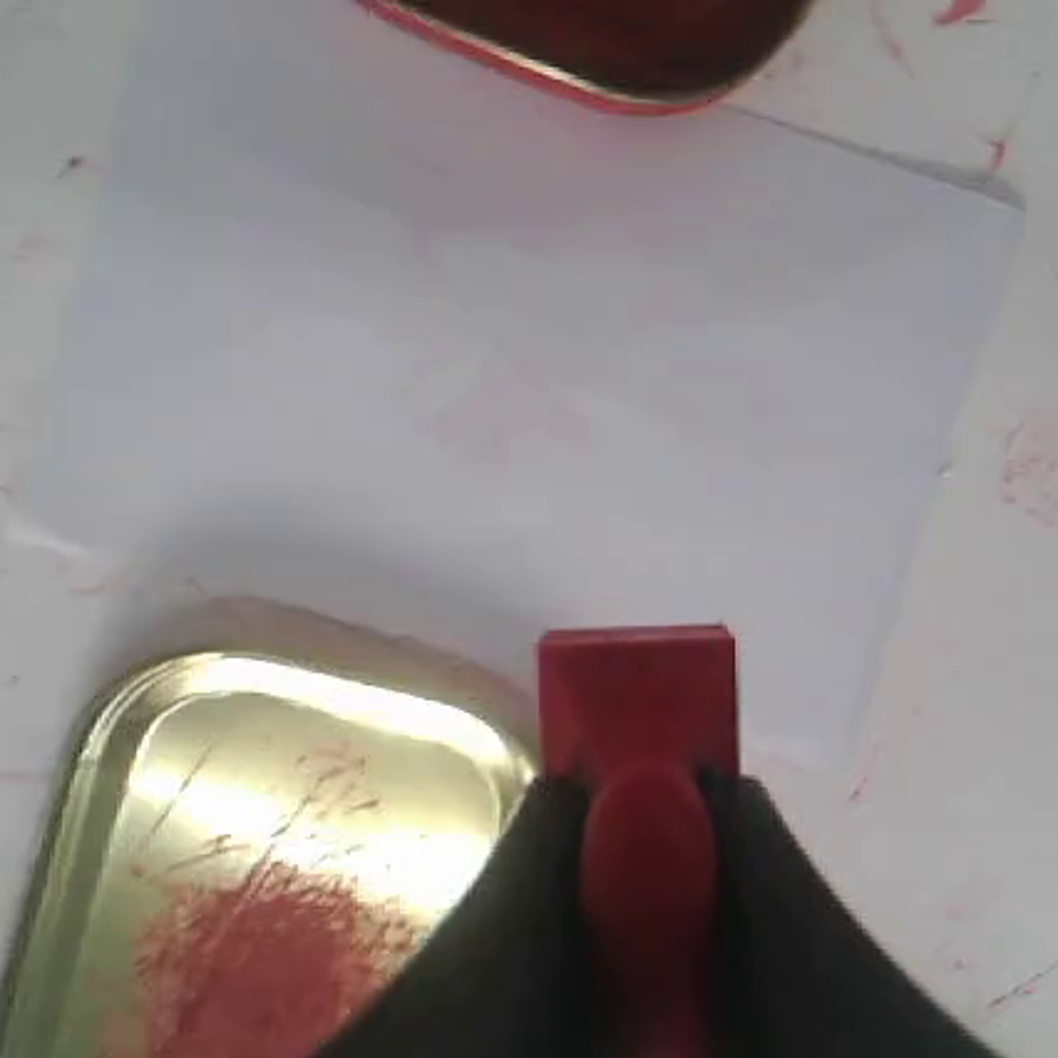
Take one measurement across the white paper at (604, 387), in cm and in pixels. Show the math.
Real span ≈ 14.8 cm
Opposite edges: (97, 235), (931, 486)
Span in pixels = √((931 − 97)² + (486 − 235)²) = 871 px
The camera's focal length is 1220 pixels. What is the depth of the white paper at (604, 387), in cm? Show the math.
Depth = focal length × real span / span in pixels = 1220 × 14.8 / 871 = 20.7 cm
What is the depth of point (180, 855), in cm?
21.8
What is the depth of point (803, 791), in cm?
23.1
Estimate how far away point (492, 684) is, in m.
0.220
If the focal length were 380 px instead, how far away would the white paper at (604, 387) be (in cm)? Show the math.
Depth = focal length × real span / span in pixels = 380 × 14.8 / 871 = 6.5 cm
